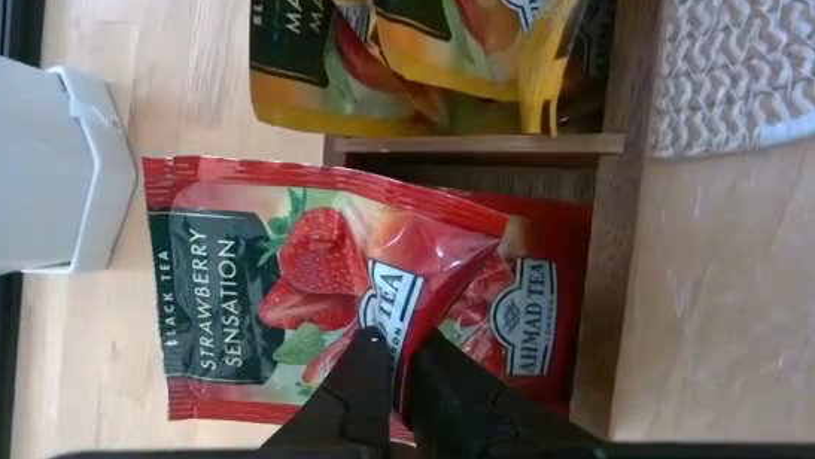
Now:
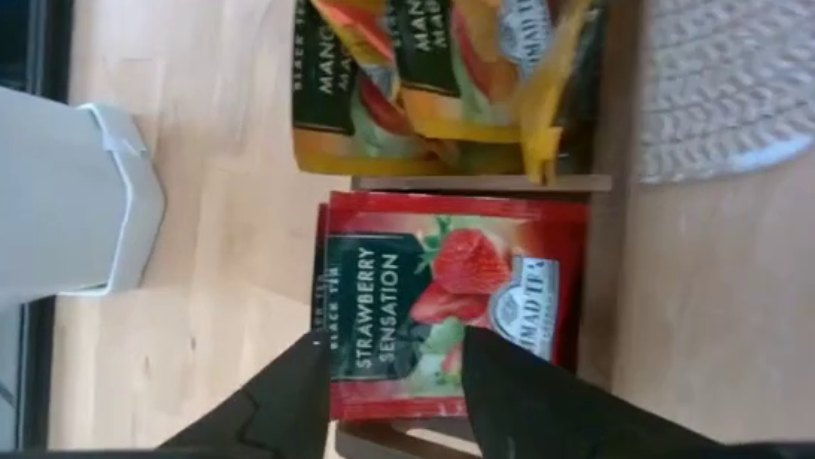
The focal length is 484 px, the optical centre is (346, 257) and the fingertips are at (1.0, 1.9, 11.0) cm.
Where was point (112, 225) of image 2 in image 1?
[76, 198]
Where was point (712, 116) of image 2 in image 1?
[739, 81]
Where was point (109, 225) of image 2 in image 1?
[73, 198]
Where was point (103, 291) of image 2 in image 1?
[68, 269]
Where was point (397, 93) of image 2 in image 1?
[372, 28]
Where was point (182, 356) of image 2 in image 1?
[149, 343]
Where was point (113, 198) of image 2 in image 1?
[78, 170]
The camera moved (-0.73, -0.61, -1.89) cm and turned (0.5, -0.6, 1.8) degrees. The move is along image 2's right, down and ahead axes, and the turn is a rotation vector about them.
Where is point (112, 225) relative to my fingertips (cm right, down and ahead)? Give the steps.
Same point in image 1: (76, 198)
Lens distortion: small
Corrected for the turn = (76, 198) rotated by (-0.5, 0.6, -1.8) degrees = (81, 211)
Parallax in x = 81 − 112 = -31 px
Pixels from centre = 81 − 346 = -265 px
Depth = (focal length × move right − pixels from centre × move ahead) ÷ parallax = (484 × (-0.73) − (-265) × (-1.89)) ÷ (-31) = (-353.32 − 500.85) ÷ (-31) = -854.17 ÷ (-31) = 27.6 cm
Right of the camera = (x − centre x) × depth ÷ focal length = (112 − 346) × 27.6 ÷ 484 = -13.3 cm
Down from the camera = (y − centre y) × depth ÷ focal length = (225 − 257) × 27.6 ÷ 484 = -1.8 cm
Offset = (right, down, depth) − fingertips = (-13.3, -1.8, 27.6) − (1.0, 1.9, 11.0) = (-14.3, -3.7, 16.6) cm
Between the fingers? no
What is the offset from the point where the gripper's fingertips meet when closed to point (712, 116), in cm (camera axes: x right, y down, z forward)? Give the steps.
Same point in image 1: (739, 81)
Lens distortion: small
Corrected for the turn = (739, 81) rotated by (-0.5, 0.6, -1.8) degrees = (740, 72)
Parallax in y = 72 − 116 = -44 px
Pixels from centre = 72 − 257 = -185 px
Depth = (focal length × move down − pixels from centre × move ahead) ÷ parallax = (484 × (-0.61) − (-185) × (-1.89)) ÷ (-44) = (-295.24 − 349.65) ÷ (-44) = -644.89 ÷ (-44) = 14.7 cm
Right of the camera ≈ 11.3 cm
Down from the camera ≈ -4.3 cm
Offset = (right, down, depth) − fingertips = (11.3, -4.3, 14.7) − (1.0, 1.9, 11.0) = (10.3, -6.2, 3.7) cm
Between the fingers? no
